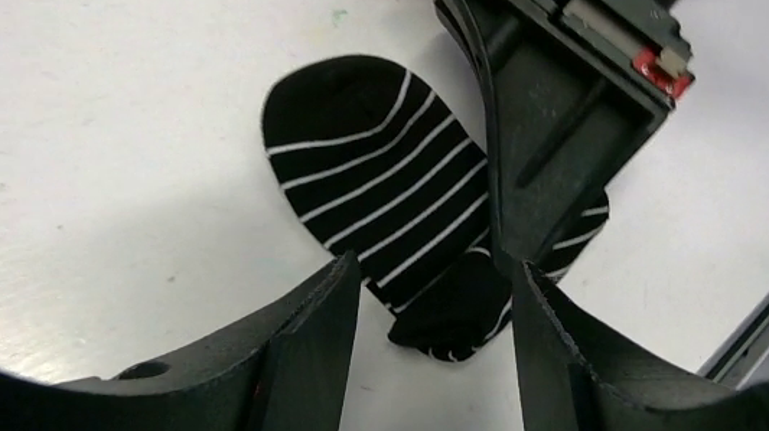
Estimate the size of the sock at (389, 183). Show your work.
Actual span ≈ 12.5 cm
Endpoints: (302, 69), (501, 329)
Apparent span = √((501 − 302)² + (329 − 69)²) = 327 px
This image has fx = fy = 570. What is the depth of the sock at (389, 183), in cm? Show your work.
Depth = focal length × actual span / apparent span = 570 × 12.5 / 327 = 21.8 cm
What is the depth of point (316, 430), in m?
0.11
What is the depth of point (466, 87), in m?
0.26
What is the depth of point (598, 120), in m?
0.20
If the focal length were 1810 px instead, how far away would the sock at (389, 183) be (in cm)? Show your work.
Depth = focal length × actual span / apparent span = 1810 × 12.5 / 327 = 69.2 cm
